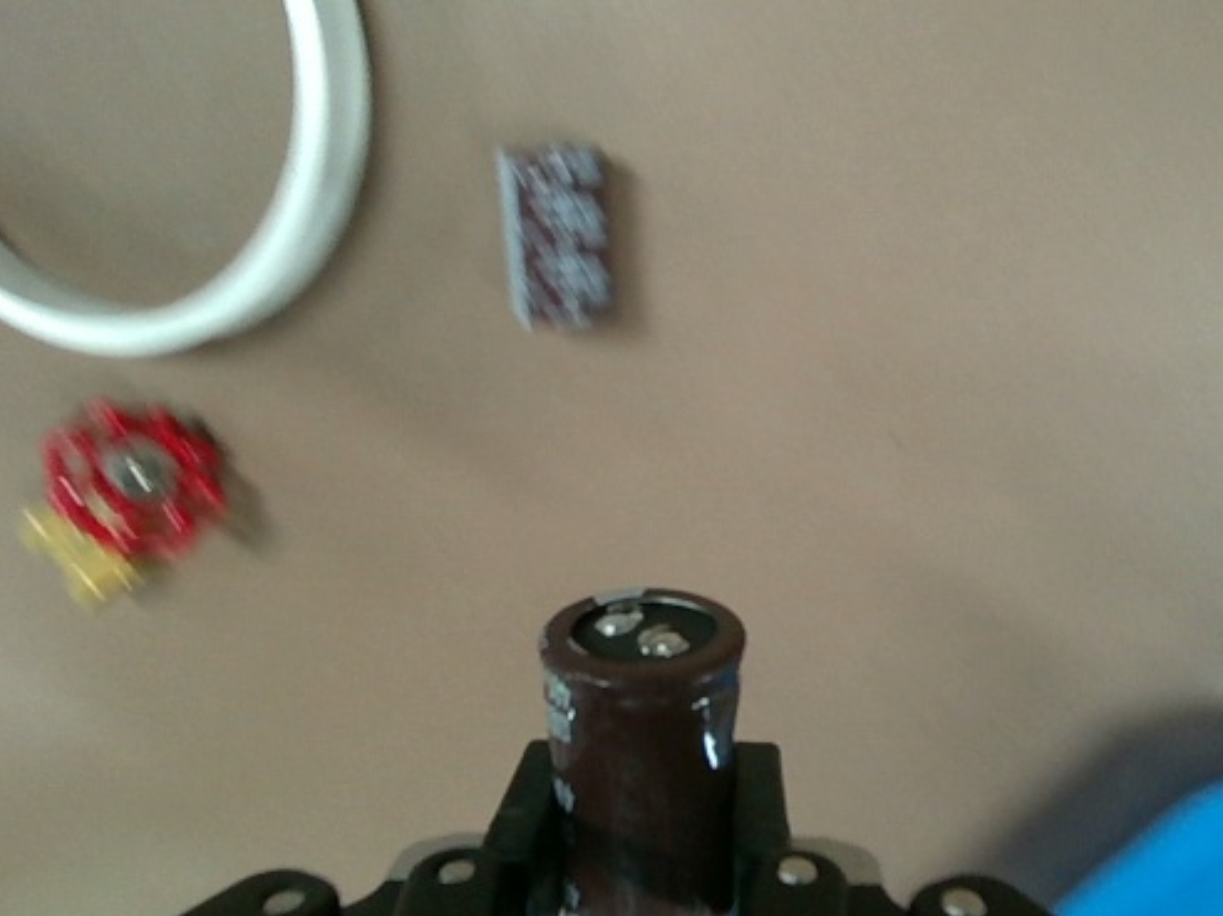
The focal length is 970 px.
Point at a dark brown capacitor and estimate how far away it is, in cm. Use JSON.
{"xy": [643, 820], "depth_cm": 13.4}
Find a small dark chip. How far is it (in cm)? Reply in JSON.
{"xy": [561, 234], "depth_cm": 25.9}
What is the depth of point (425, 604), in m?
0.33
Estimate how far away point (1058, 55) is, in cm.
25.2
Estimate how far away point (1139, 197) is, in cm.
25.9
